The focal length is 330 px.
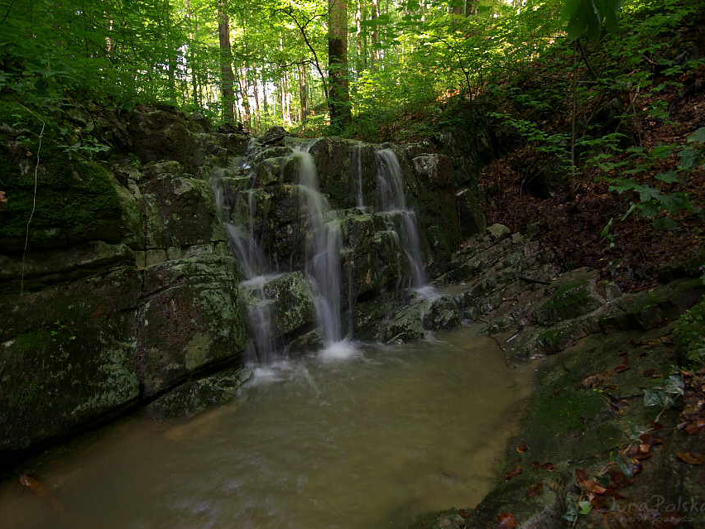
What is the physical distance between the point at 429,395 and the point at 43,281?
15.3 feet

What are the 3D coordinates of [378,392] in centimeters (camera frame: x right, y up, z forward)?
(33, -167, 435)

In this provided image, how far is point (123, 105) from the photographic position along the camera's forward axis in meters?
6.18

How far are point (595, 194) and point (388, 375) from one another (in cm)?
510

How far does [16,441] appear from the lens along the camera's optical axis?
3.05m

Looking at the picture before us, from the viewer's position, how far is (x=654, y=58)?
688 cm

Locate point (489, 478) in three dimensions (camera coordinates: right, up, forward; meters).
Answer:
(1.13, -1.78, 2.81)

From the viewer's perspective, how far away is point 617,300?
165 inches

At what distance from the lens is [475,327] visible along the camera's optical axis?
5.87 metres

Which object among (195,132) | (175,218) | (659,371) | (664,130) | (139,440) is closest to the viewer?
(659,371)

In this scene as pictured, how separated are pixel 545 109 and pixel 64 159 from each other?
32.0 ft

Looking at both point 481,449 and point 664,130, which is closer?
point 481,449

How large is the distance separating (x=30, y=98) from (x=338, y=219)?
479cm

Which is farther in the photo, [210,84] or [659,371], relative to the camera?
[210,84]

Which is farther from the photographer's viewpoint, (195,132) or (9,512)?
(195,132)

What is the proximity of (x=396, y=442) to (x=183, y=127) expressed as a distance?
714cm

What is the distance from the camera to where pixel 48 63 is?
373 centimetres

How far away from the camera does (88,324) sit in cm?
372

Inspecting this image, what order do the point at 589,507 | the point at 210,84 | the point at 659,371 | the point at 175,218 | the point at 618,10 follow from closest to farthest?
1. the point at 618,10
2. the point at 589,507
3. the point at 659,371
4. the point at 175,218
5. the point at 210,84

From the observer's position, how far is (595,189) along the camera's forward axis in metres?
6.36

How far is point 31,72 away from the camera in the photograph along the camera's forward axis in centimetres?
365

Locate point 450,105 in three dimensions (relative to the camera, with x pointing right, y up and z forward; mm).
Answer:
(2825, 4607, 9770)

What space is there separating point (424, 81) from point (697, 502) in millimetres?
10141
